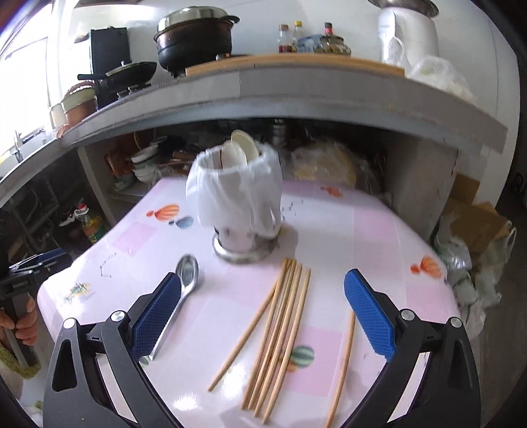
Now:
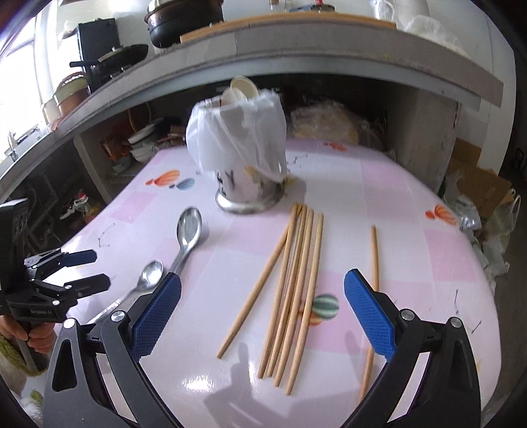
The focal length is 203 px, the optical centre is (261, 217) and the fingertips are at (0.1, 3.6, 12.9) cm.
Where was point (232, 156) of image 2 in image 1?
[228, 217]
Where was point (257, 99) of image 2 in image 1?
[255, 162]
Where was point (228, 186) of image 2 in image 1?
[224, 237]
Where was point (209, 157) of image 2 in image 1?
[207, 214]
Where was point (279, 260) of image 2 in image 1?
[265, 312]
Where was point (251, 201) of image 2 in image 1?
[245, 252]
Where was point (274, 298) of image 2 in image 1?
[259, 345]
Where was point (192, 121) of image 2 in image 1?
[192, 177]
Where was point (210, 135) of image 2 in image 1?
[208, 194]
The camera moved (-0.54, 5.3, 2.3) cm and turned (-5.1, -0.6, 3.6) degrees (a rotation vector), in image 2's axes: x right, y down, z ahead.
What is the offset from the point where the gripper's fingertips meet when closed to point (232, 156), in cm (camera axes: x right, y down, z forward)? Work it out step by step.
Match in image 1: (228, 217)
Lens distortion: small
With the camera's turn undone = (228, 217) rotated by (5.1, 0.6, -3.6) degrees = (230, 201)
Parallax in y = 201 − 156 = 45 px
Pixels from centre = 201 − 217 = -16 px
Depth = (focal length × move down − pixels from centre × move ahead) ÷ parallax = (203 × 5.3 − (-16) × 2.3) ÷ 45 = (1075.9 − (-36.8)) ÷ 45 = 1112.7 ÷ 45 = 24.7 cm
Right of the camera ≈ -3.6 cm
Down from the camera ≈ -7.6 cm
From the fingertips = (right, down, depth) − fingertips = (-3.6, -7.6, 24.7) − (0.1, 3.6, 12.9) = (-3.7, -11.2, 11.8) cm
Would closing now pinch that exact spot? no
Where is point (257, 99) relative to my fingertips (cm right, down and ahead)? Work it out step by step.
Match in image 1: (255, 162)
Lens distortion: too large to triangulate
Estimated depth ≈ 21.2 cm
Right of the camera ≈ -0.4 cm
Down from the camera ≈ -14.1 cm
From the fingertips = (right, down, depth) − fingertips = (-0.4, -14.1, 21.2) − (0.1, 3.6, 12.9) = (-0.5, -17.7, 8.3) cm
Would closing now pinch that exact spot? no
